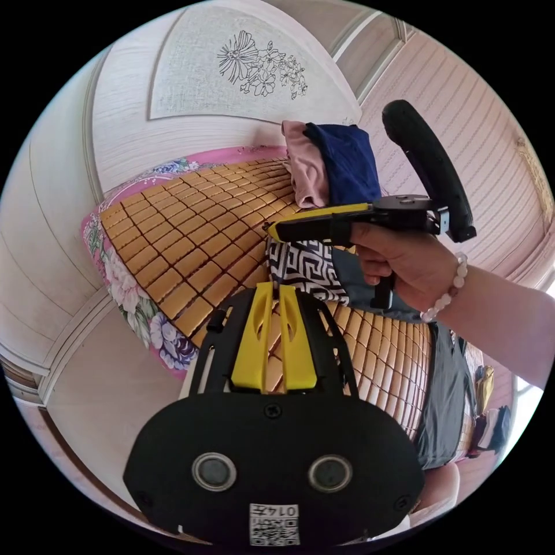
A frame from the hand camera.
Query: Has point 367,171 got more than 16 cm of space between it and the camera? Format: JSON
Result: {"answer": true}
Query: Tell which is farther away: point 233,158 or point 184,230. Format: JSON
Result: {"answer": "point 233,158"}
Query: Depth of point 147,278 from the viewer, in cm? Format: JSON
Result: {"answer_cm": 17.6}
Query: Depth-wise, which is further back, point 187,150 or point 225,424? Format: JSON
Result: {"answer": "point 187,150"}
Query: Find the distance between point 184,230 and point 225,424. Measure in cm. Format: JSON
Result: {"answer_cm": 27.0}
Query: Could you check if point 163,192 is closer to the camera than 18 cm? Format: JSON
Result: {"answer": false}
